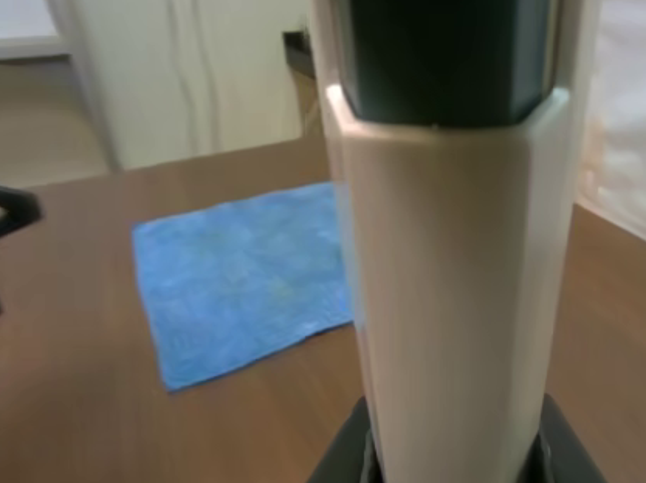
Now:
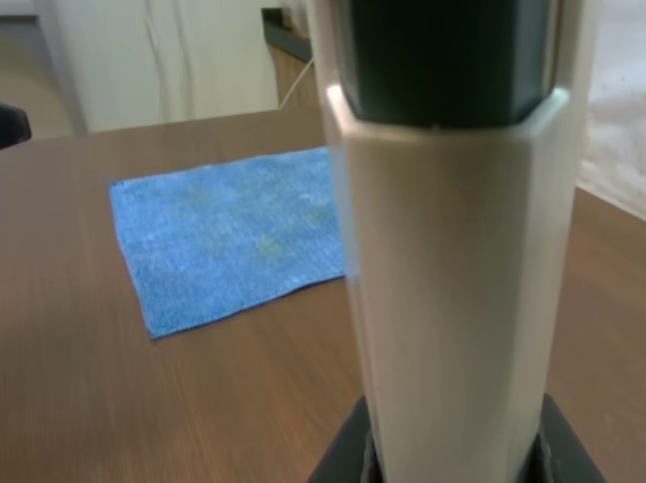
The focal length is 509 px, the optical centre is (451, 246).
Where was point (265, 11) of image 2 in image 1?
[286, 35]
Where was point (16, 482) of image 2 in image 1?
out of view
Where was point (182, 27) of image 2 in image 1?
[206, 55]
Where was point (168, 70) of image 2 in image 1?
[194, 97]
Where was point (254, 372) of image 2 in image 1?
[266, 428]
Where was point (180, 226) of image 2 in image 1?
[199, 270]
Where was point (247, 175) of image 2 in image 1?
[264, 213]
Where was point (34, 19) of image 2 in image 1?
[67, 57]
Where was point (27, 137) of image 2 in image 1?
[39, 217]
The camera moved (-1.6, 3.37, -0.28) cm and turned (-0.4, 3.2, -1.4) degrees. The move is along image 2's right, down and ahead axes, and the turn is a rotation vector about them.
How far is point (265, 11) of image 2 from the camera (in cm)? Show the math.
Same point in image 1: (286, 35)
Lens distortion: small
Corrected for the turn = (286, 35) rotated by (0.4, -3.2, 1.4) degrees = (259, 22)
Parallax in y = 22 - 11 = 11 px
Pixels from centre = 22 - 246 = -224 px
Depth = (focal length * move down - pixels from centre * move ahead) / parallax = (509 * 3.37 - (-224) * (-0.28)) / 11 = (1715.33 - 62.72) / 11 = 1652.61 / 11 = 150.2 cm
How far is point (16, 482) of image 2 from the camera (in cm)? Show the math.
Same point in image 1: out of view, so can't triangulate
Depth by eye ~ 27.1 cm
